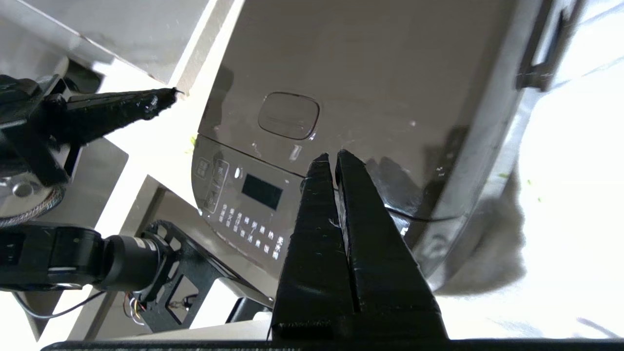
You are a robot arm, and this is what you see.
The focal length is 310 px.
Query: Along the camera's depth axis, how much farther is the point at (141,36) than the point at (589,43)?
Result: approximately 319 mm
Query: Along the camera's depth axis, how much farther is the point at (511,203) than the point at (467,193)?
Result: approximately 113 mm
Query: Along the camera's depth axis, how much farther is the point at (131,220) than the point at (590,49)?
Result: approximately 458 mm
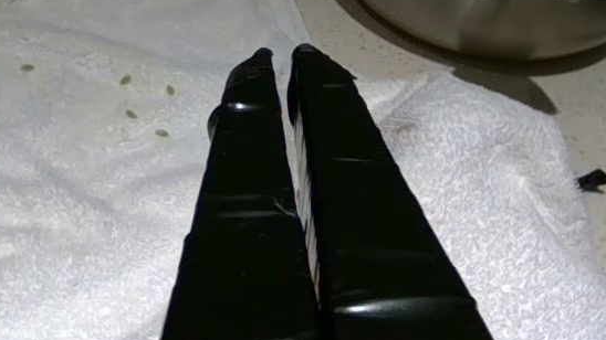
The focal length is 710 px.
Query: Along the camera's depth axis, how much farther is the point at (601,162) than the point at (562,253)?
Result: approximately 149 mm
Query: Along the camera's depth axis, how much farther is the point at (0,7) than the point at (468,115)?
Result: approximately 119 mm
